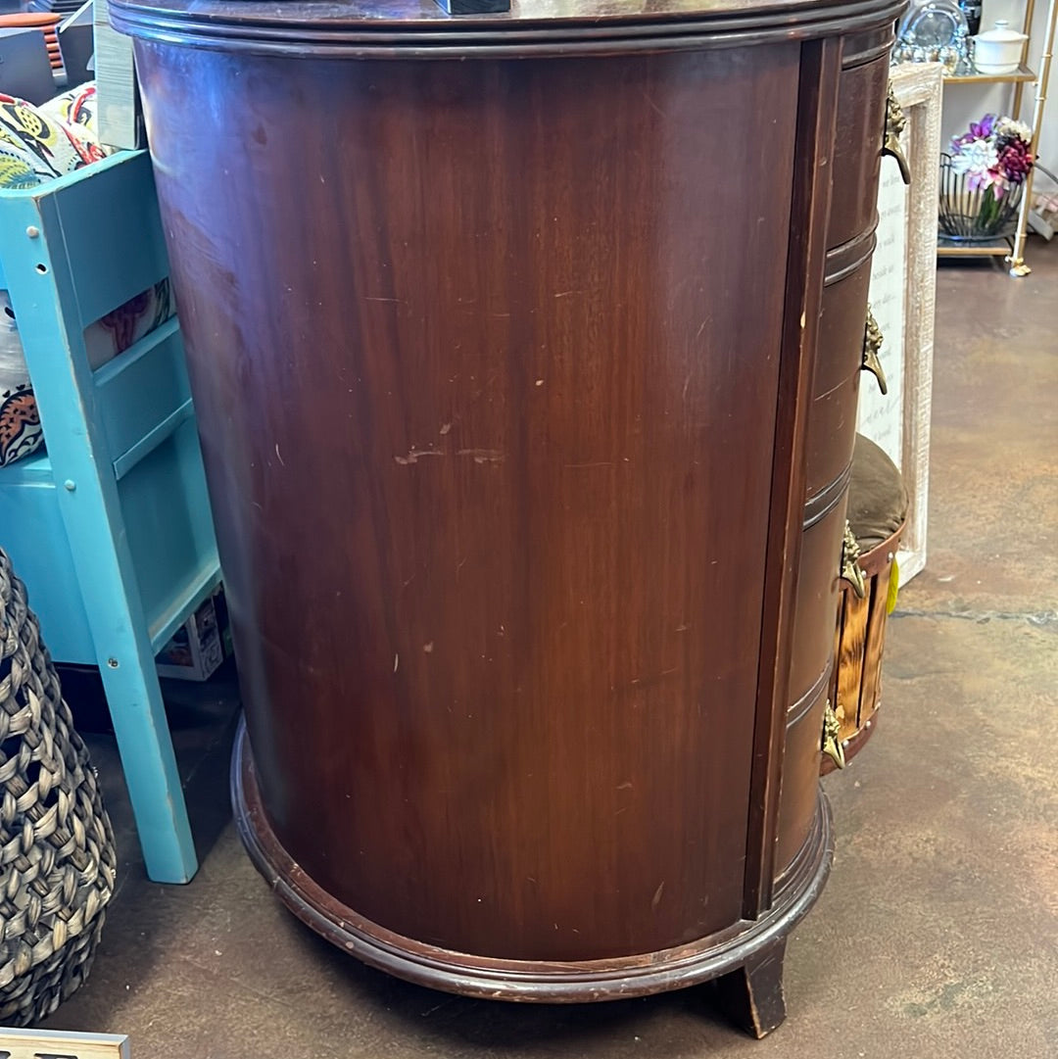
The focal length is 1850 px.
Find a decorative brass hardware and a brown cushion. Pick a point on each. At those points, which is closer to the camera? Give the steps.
Decorative brass hardware: at (895, 134), depth ≈ 172.2 cm
Brown cushion: at (875, 495), depth ≈ 222.0 cm
Compare the depths: 172.2 < 222.0
Closer: decorative brass hardware
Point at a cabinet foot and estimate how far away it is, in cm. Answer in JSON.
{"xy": [756, 991], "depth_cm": 193.3}
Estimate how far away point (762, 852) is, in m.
1.866
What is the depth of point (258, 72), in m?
1.553
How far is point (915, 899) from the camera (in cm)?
211.5
